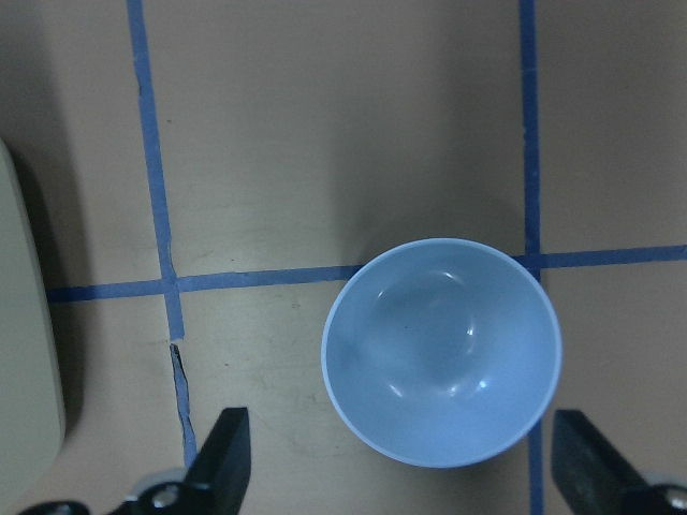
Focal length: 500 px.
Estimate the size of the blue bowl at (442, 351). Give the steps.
True size ≈ 13.4 cm
Edges: (322, 353), (560, 353)
Apparent size = 560 - 322 = 238 px
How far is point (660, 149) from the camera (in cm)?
31.6
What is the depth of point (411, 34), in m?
0.306
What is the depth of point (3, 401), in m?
0.283
